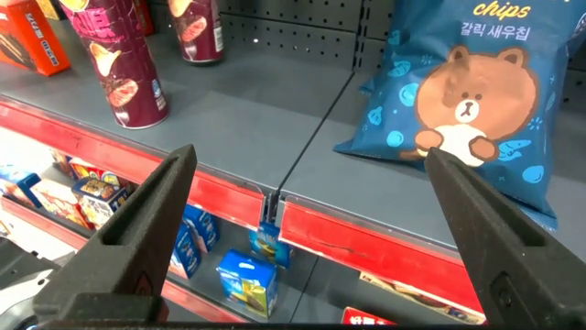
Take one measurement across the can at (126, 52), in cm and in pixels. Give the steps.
Real size ≈ 6.1 cm
Opposite edges: (94, 68), (146, 44)
Size in pixels = √((146 - 94)² + (68 - 44)²) = 57 px
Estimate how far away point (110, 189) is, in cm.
63.5
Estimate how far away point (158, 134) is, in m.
0.360
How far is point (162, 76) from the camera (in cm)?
46.0
